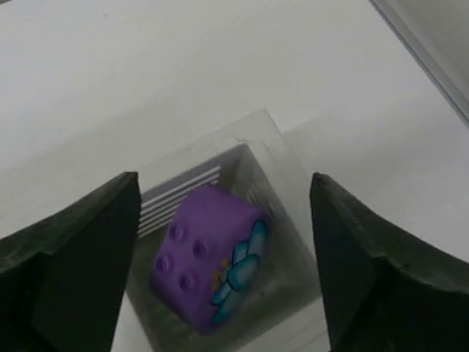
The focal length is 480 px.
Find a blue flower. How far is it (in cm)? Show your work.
Location: (235, 280)
Edge pixels: (213, 323), (265, 224)
Apparent size = √((265 - 213)² + (323 - 224)²) = 112 px
Physical size ≈ 5.2 cm
Distance = focal length · physical size / apparent size = 480 · 5.2 / 112 = 22.3 cm
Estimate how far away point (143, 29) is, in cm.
38.2
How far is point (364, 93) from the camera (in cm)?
37.6
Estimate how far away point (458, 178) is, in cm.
35.5
